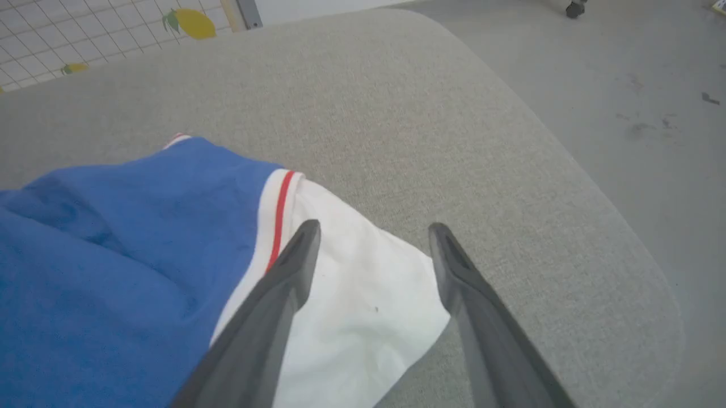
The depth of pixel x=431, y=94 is 235 mm.
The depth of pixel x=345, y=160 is 198 mm.
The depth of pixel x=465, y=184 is 191 mm.
